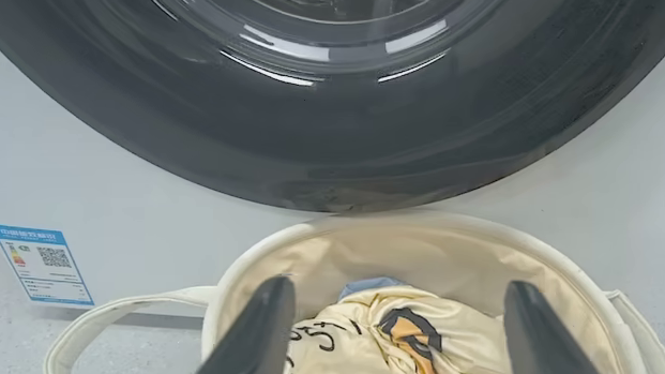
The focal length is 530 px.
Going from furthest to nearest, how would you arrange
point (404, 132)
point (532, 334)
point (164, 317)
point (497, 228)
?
point (164, 317)
point (497, 228)
point (404, 132)
point (532, 334)

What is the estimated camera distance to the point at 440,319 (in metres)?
0.389

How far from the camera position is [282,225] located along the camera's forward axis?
1.616 feet

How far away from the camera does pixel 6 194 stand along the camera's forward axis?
0.506m

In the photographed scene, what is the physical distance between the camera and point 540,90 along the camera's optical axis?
342mm

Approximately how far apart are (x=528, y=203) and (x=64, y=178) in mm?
399

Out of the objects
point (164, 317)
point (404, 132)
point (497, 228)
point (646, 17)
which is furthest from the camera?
point (164, 317)

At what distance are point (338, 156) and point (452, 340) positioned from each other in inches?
6.24

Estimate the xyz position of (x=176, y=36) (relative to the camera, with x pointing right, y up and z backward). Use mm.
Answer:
(-105, 102, -392)

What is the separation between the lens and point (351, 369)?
36.3 cm

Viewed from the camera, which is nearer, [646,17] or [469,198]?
[646,17]

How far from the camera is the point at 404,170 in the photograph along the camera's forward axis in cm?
39.3

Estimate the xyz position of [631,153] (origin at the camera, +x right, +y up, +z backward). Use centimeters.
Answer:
(24.4, 2.9, -40.8)

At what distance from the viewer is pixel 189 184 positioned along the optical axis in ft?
1.554

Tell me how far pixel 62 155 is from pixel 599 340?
45.3 centimetres

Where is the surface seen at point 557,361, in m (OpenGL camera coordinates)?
(0.032, -0.025, -0.070)

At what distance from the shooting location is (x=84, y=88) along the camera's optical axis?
1.270ft

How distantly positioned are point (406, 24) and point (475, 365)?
0.255m

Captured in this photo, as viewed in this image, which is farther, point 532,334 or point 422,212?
point 422,212

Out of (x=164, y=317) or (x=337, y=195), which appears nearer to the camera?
(x=337, y=195)

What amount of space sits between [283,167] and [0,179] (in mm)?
261

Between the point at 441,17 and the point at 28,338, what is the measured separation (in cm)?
55.1

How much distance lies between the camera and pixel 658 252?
75.5cm
